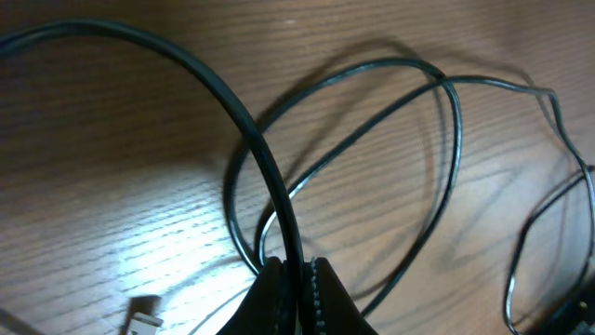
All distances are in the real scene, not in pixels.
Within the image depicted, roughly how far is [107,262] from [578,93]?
36.5 centimetres

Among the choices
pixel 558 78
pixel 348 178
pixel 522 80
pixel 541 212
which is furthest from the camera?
pixel 541 212

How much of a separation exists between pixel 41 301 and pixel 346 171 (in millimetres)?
140

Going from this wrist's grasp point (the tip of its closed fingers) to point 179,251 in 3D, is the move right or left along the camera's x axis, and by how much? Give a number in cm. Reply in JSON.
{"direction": "left", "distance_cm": 5.1}

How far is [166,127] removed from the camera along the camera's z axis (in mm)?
118

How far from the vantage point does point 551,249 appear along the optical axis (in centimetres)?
30.3

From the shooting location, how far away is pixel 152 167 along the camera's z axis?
0.388 ft

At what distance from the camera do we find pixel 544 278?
0.310 meters

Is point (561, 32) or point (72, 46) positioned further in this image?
point (561, 32)

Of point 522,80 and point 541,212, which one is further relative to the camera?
point 541,212

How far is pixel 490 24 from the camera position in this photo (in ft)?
0.626

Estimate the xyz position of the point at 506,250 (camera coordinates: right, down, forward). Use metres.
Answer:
(0.180, 0.072, 0.261)

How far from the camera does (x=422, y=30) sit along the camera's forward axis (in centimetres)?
16.6

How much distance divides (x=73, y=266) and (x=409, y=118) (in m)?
0.175

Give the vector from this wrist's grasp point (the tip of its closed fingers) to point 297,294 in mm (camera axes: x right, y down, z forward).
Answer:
(0, 2, -10)

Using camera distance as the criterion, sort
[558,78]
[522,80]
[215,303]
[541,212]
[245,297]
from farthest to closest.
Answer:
1. [541,212]
2. [558,78]
3. [522,80]
4. [215,303]
5. [245,297]

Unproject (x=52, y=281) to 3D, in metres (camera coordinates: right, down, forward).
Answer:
(-0.092, 0.042, 0.111)

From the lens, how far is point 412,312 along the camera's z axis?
0.713ft

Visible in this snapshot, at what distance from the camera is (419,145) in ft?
0.605

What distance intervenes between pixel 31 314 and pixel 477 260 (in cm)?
27.7

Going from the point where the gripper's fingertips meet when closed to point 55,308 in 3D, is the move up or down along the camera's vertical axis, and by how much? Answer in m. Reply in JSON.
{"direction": "down", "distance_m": 0.019}

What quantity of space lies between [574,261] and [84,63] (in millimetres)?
470

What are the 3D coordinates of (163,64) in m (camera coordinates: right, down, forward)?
(-0.051, -0.039, 0.113)

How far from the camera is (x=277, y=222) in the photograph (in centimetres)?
15.0

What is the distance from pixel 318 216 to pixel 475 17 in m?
0.155

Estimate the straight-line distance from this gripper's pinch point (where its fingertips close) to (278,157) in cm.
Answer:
6.2
